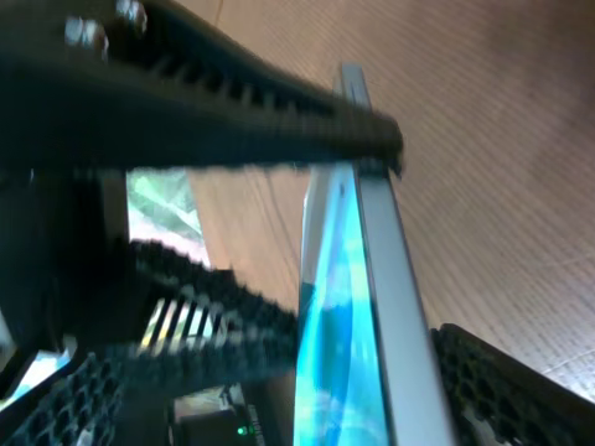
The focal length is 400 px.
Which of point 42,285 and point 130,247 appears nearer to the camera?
point 42,285

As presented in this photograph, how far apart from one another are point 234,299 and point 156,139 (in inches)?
3.51

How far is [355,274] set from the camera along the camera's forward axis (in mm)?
75

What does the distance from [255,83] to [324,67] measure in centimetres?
28.3

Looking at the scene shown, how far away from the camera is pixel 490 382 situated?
7.4 centimetres

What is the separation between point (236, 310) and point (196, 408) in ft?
1.03

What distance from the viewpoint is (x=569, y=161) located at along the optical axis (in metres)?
0.18

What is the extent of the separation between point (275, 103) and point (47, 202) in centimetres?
6.2

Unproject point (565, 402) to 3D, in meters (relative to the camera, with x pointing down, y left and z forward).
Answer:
(0.027, -0.040, 0.064)

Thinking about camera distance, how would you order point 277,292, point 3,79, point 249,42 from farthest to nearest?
point 249,42
point 277,292
point 3,79

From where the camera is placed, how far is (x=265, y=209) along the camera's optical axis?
1.438 feet

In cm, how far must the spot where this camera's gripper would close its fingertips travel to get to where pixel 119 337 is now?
5.7

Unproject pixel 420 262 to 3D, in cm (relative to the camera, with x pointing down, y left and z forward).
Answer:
(2.3, -7.1, 24.3)

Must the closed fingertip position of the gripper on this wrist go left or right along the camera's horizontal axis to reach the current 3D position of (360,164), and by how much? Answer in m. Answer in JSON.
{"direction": "right", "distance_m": 0.021}

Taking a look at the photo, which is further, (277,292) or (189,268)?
(277,292)

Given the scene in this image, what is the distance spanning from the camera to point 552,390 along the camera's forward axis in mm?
67

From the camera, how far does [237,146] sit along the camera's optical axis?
67mm

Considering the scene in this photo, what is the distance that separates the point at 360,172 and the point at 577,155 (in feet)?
0.46

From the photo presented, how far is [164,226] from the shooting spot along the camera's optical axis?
2.997 ft

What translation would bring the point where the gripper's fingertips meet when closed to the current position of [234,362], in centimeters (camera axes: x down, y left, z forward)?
(0.8, 1.0, 2.8)

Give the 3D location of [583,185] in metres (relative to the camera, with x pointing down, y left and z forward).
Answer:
(-0.015, -0.114, 0.171)

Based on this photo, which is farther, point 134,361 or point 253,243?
point 253,243

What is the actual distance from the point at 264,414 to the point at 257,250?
0.550 ft

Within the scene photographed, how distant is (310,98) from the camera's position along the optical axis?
0.280 ft

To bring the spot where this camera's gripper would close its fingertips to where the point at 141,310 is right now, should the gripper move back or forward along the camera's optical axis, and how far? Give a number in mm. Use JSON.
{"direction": "forward", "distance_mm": 39}

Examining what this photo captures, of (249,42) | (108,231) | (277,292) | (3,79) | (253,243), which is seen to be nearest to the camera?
(3,79)

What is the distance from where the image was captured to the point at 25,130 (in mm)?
51
